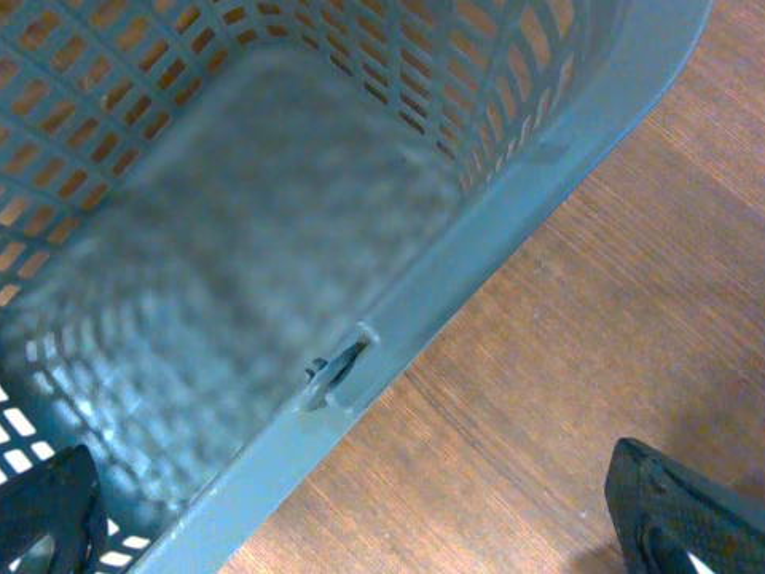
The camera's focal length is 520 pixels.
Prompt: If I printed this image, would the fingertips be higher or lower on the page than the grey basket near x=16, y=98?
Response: Lower.

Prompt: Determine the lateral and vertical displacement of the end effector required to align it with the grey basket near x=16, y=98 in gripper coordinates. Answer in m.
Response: Left 0.193 meters and up 0.041 meters.

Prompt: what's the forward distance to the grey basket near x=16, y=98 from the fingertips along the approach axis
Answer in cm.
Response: 23.7 centimeters.

